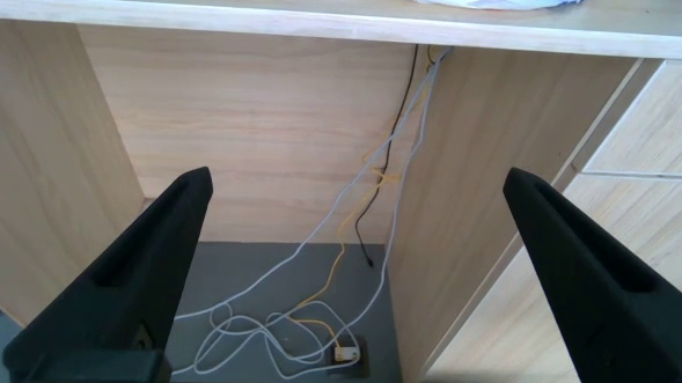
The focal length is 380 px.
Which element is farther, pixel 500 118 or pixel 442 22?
pixel 500 118

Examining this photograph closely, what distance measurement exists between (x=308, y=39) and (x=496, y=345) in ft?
2.324

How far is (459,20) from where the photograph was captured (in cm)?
27.6

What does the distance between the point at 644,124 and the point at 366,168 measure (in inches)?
28.45

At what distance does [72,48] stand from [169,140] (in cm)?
28.1

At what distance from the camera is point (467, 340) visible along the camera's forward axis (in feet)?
2.375

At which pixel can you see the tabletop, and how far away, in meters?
(253, 21), 0.265 meters

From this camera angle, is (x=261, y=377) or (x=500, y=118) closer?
(x=500, y=118)

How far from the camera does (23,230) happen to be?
0.648m

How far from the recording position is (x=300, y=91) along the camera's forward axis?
88.4 centimetres

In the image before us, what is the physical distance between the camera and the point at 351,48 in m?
0.818

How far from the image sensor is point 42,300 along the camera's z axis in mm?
708

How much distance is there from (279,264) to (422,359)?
0.530 m

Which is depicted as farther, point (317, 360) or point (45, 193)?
point (317, 360)

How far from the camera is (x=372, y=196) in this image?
1.134 meters

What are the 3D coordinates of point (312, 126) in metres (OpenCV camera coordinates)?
(-0.069, -0.158, 0.953)

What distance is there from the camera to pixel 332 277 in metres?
1.215

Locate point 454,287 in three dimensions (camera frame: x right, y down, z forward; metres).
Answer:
(0.211, 0.178, 0.722)
